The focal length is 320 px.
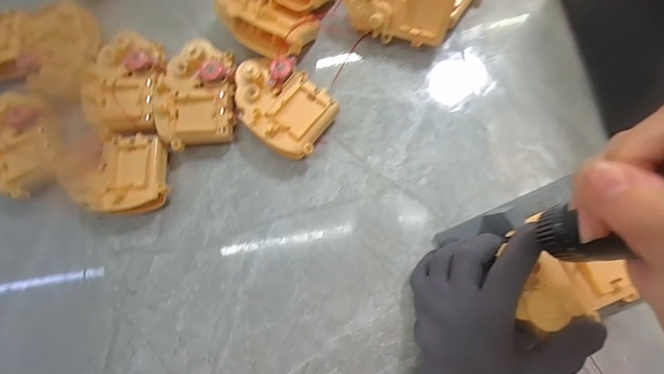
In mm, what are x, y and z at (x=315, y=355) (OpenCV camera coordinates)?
(-14, 147, 282)

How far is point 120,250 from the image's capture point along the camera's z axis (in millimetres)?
324

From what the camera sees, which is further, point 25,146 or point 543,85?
point 25,146

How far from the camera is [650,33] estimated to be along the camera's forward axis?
0.273 metres

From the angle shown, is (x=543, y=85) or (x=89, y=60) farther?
(x=89, y=60)

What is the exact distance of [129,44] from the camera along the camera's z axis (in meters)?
0.319

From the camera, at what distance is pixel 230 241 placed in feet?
1.020

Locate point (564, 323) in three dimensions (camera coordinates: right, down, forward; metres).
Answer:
(0.150, 0.088, 0.209)

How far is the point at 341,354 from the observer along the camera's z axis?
0.281m

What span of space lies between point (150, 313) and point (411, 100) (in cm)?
32.1

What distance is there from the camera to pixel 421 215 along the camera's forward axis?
291 mm

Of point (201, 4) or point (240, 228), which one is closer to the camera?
point (240, 228)

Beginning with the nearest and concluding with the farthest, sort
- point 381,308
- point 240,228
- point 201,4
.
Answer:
point 381,308, point 240,228, point 201,4

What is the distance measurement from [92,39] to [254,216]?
257mm

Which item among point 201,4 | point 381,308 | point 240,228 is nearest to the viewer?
point 381,308

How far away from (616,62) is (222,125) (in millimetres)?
370

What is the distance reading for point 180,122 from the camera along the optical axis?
0.990ft

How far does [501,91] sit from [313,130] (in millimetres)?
180

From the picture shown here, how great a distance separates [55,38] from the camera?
334 mm

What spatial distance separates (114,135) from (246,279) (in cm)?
19.4

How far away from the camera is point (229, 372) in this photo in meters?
0.290

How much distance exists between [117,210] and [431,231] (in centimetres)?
28.3

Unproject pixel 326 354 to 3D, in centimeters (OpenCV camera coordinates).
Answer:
(-0.5, 14.6, 28.2)
